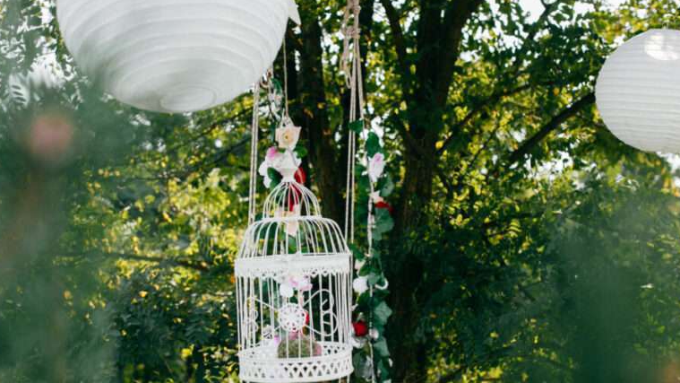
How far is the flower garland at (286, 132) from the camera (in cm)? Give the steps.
Opposite edges: (272, 70), (281, 183)
Physical span ≈ 28.0 cm
Apparent span = √((281 - 272)² + (183 - 70)²) = 113 px
Focal length ≈ 720 px
Distance from the camera = focal length × physical span / apparent span = 720 × 28.0 / 113 = 178.4 cm
